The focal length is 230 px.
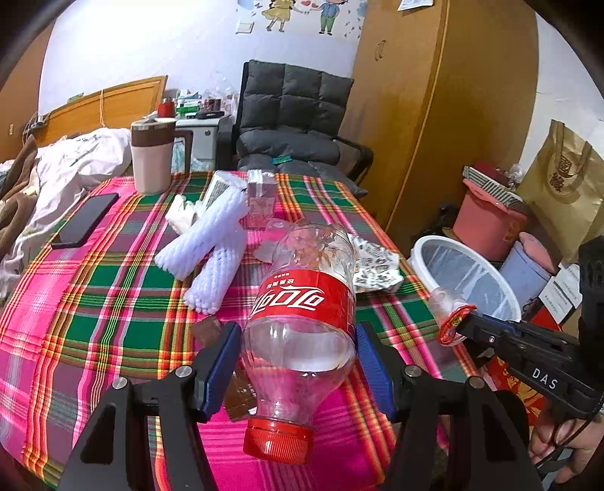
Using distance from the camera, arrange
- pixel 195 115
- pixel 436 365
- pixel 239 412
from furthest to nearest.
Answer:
pixel 195 115 → pixel 436 365 → pixel 239 412

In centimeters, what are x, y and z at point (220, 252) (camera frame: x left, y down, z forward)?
(7.8, -1.1, 21.8)

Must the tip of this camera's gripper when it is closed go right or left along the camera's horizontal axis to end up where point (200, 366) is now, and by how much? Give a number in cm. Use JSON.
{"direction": "left", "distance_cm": 3.8}

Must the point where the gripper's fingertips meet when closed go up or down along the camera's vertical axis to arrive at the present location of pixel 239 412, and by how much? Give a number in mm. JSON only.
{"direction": "down", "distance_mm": 67}

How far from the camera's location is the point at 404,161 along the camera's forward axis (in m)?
0.60

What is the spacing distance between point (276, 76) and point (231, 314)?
0.85m

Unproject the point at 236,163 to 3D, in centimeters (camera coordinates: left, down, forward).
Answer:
(22.6, -36.0, 75.1)

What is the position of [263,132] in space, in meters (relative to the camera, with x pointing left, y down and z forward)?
(0.138, -0.504, 0.781)

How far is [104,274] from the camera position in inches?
7.72

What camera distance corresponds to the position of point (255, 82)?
25.10 inches

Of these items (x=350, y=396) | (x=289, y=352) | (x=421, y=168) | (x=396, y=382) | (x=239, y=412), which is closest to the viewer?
(x=396, y=382)

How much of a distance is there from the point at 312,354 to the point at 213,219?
0.17 m

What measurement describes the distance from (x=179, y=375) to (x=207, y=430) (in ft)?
0.29

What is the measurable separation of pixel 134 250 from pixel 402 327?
1.065 ft

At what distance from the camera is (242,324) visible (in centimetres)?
19.4

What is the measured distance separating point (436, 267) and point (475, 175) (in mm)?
410

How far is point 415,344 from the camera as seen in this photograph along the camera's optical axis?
20.4cm

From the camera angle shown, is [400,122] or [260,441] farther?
[400,122]

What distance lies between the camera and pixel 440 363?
18.8 cm

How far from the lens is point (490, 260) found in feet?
1.94

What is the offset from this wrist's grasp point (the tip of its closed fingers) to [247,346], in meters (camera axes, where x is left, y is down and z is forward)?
(0.024, 0.004, -0.027)

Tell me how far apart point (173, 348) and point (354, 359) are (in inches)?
5.59

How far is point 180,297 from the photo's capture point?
20.2cm

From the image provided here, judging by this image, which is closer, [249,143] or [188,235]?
[188,235]

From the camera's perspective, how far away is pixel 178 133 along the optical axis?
0.32m

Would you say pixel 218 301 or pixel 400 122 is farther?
pixel 400 122

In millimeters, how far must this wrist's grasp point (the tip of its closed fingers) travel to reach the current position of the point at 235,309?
95
